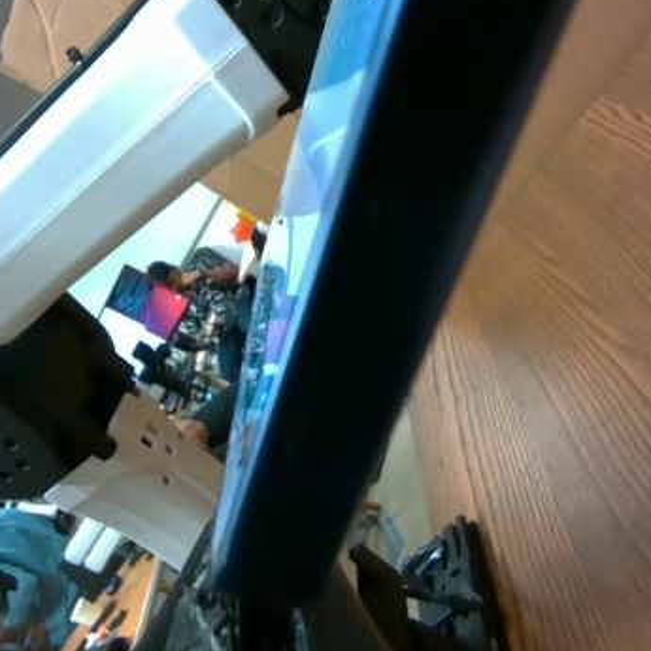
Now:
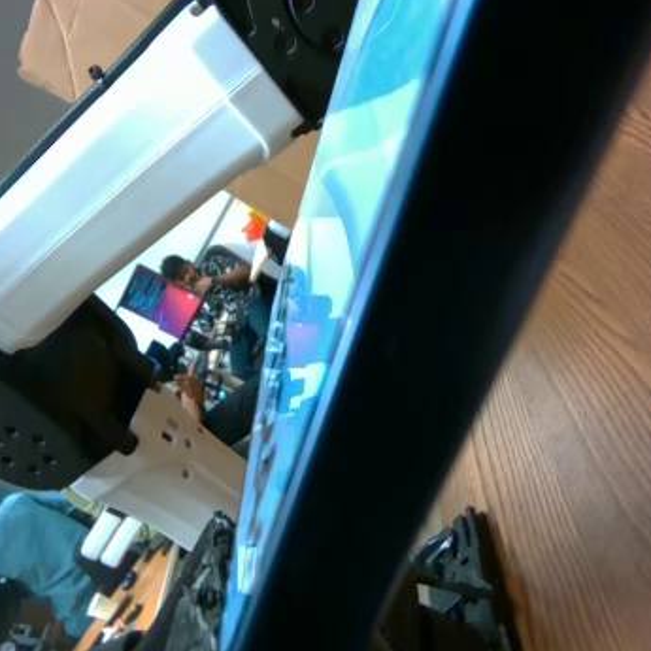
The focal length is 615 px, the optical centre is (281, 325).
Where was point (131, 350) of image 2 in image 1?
[107, 350]
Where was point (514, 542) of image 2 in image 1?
[505, 553]
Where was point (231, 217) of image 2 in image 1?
[218, 219]
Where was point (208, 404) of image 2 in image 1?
[194, 407]
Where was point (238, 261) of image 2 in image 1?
[226, 262]
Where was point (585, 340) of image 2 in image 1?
[578, 346]
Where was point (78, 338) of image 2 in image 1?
[52, 337]
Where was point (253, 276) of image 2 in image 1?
[241, 277]
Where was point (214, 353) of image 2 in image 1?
[201, 355]
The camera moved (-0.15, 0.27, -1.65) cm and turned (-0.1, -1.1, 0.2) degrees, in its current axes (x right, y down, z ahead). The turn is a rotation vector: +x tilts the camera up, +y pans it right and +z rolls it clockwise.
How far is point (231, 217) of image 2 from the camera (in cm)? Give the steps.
Match in image 1: (218, 219)
Lens distortion: small
Without the rotation = (218, 219) rotated by (0.1, 1.1, -0.2) degrees = (230, 218)
Parallax in x = 230 − 231 = -1 px, too small to triangulate
Depth by eye ≈ 380.3 cm
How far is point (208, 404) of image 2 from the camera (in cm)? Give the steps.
Match in image 1: (194, 407)
Lens distortion: small
Without the rotation = (194, 407) rotated by (0.1, 1.1, -0.2) degrees = (206, 406)
Parallax in x = 206 − 208 = -2 px, too small to triangulate
Depth by eye ≈ 225.5 cm
